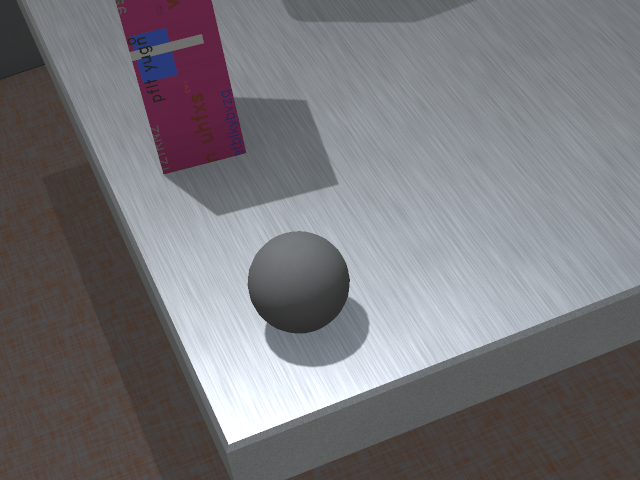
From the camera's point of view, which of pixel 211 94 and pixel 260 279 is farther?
pixel 211 94

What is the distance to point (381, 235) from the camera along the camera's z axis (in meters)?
0.641

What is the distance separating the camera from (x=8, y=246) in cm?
199.7

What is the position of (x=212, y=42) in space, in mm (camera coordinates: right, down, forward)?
(-46, -85, 655)

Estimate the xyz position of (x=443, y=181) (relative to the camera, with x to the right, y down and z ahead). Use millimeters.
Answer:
(53, -25, 661)

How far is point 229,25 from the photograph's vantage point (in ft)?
2.553

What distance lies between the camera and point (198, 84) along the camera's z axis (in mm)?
666

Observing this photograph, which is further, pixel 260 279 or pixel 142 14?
pixel 142 14

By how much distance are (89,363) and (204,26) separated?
120.8cm

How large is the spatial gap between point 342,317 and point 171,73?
0.136 m

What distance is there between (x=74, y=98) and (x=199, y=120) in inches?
3.90

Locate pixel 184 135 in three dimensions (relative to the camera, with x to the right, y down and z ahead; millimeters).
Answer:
(-60, -47, 682)

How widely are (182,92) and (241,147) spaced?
4.2cm

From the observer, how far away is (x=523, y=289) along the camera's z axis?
60.4 centimetres

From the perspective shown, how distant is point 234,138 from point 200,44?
5.3 cm

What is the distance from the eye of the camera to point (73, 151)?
213.3 cm

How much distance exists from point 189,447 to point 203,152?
40.89 inches

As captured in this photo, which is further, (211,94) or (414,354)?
(211,94)

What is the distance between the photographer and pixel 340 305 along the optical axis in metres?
0.589

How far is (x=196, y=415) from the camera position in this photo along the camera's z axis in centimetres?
172.3

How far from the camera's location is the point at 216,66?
0.663 metres
